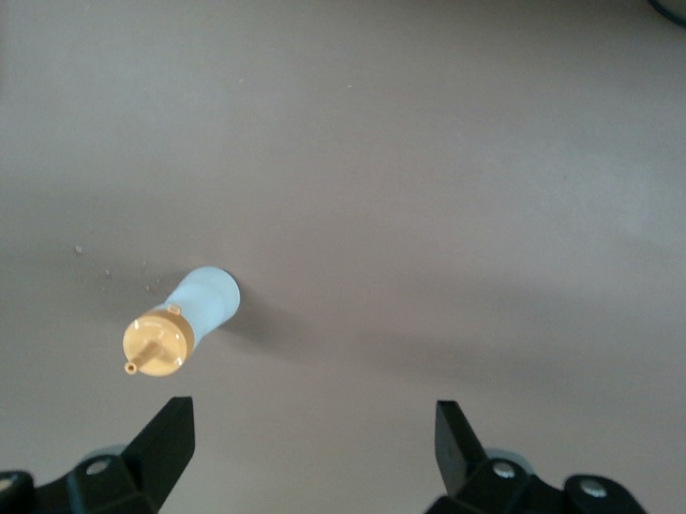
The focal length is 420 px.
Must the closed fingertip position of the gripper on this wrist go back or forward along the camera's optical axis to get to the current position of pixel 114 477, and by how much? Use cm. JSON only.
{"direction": "back", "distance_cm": 6.1}

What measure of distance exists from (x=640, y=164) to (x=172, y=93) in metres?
0.527

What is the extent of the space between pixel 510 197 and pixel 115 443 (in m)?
0.583

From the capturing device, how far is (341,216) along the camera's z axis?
476 mm

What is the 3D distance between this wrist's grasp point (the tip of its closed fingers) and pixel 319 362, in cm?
35.5

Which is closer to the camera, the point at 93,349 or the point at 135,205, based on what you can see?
the point at 135,205

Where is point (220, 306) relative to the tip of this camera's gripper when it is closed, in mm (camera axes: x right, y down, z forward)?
(-120, -10, 268)

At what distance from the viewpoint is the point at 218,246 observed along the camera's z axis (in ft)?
1.586

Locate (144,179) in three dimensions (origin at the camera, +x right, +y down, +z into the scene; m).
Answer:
(-0.229, -0.090, 0.468)

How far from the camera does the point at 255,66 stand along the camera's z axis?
1.457 feet

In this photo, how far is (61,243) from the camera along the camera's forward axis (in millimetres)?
483

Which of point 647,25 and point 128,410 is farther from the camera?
point 128,410

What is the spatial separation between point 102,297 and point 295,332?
236mm

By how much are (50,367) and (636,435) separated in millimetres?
750

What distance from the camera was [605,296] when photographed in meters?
0.493

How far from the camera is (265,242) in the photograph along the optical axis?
48.2 cm

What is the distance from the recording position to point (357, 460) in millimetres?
539

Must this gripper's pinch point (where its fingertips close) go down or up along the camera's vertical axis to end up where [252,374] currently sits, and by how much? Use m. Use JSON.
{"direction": "down", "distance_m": 0.084}

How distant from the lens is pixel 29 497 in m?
0.100

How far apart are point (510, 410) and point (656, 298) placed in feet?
0.725

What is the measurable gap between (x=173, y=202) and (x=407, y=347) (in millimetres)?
325

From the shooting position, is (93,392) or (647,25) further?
(93,392)

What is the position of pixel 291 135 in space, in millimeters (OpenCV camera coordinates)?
(-60, -137, 458)

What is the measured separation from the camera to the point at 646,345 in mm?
505

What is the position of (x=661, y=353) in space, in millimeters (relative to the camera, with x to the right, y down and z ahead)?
(390, 118, 507)
